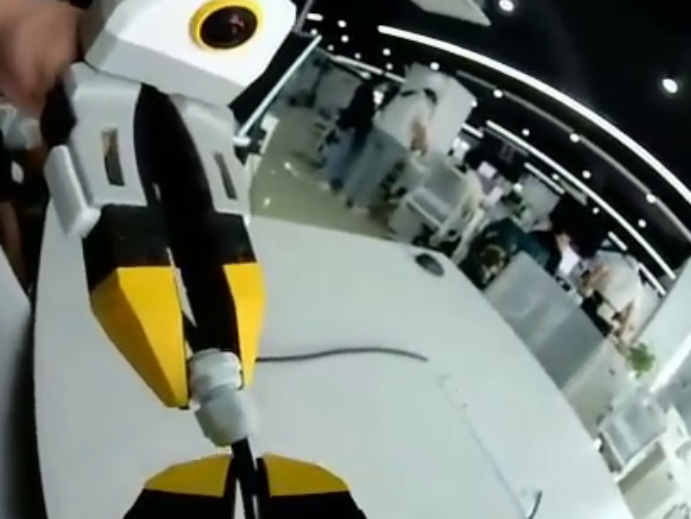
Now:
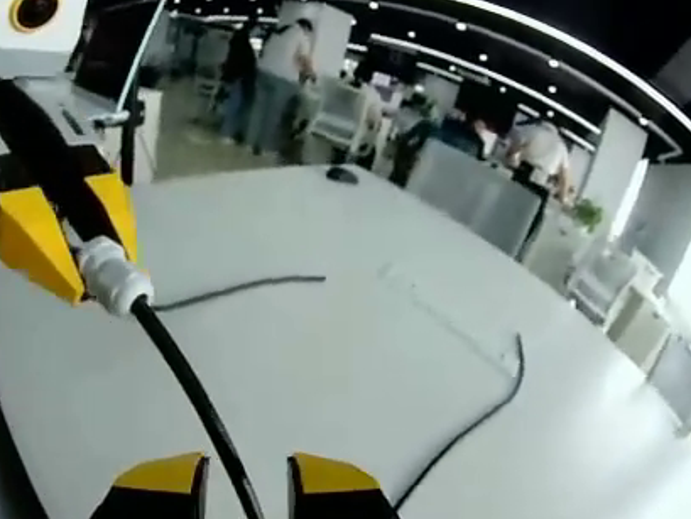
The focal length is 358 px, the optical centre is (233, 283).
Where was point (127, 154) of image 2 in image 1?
hidden
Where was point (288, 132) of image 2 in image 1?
[383, 193]
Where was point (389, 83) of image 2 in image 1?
[492, 175]
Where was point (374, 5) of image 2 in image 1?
[498, 94]
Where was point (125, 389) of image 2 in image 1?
[168, 429]
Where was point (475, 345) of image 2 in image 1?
[501, 478]
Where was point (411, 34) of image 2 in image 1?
[525, 132]
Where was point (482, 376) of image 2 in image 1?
[498, 506]
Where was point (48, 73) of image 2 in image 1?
[213, 100]
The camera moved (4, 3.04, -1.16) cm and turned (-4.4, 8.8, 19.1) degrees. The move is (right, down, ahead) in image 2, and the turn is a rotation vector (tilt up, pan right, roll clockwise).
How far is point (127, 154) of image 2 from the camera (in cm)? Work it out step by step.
Match in image 1: hidden, so can't triangulate
Depth by eye ≈ 79.8 cm
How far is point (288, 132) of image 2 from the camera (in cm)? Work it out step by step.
Match in image 1: (383, 193)
Lens distortion: too large to triangulate
Depth by eye ≈ 343.6 cm
